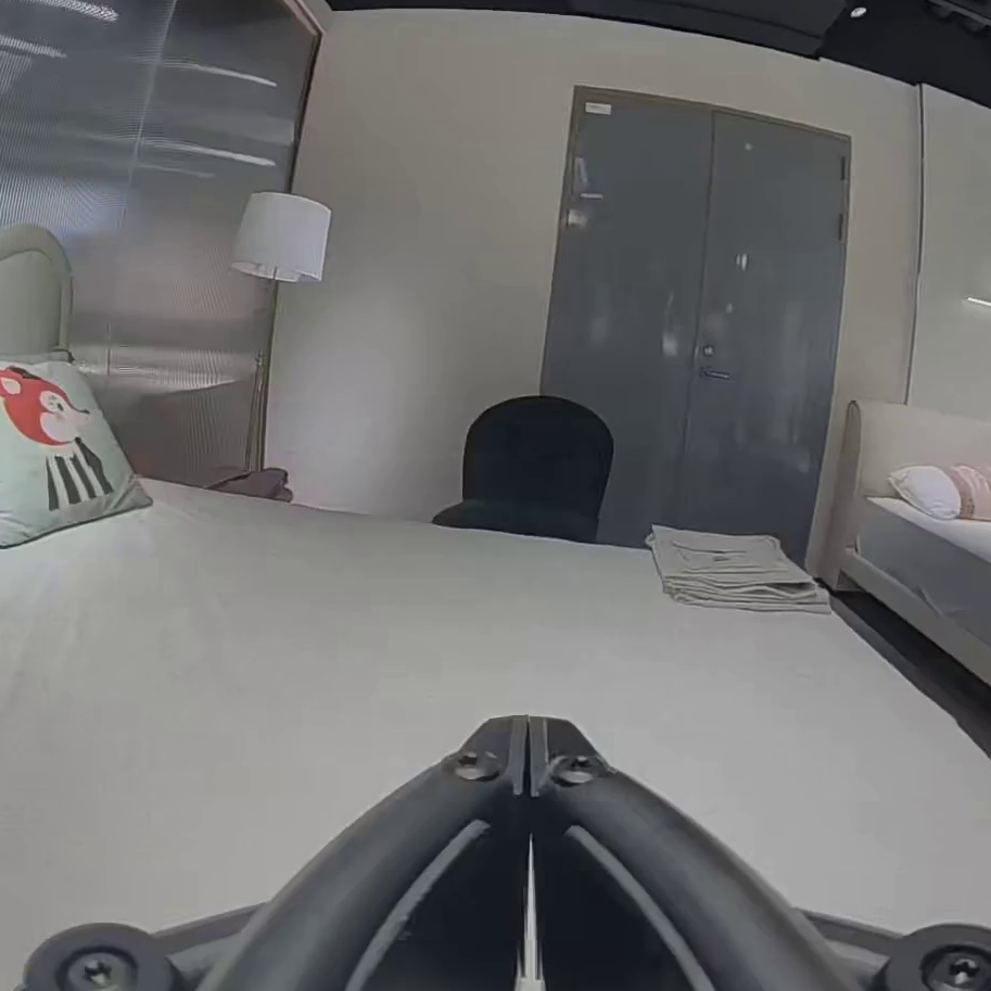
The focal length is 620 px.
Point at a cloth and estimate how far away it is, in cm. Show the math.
Position in the image: (736, 572)
Edge pixels: (655, 563), (811, 578)
Size in the image = √((811 - 655)² + (578 - 563)²) = 157 px
Physical size ≈ 29.8 cm
Depth = focal length · physical size / size in the image = 620 · 29.8 / 157 = 117.7 cm
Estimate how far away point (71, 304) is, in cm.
137.6
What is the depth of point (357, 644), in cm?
73.5
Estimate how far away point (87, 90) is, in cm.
128.4
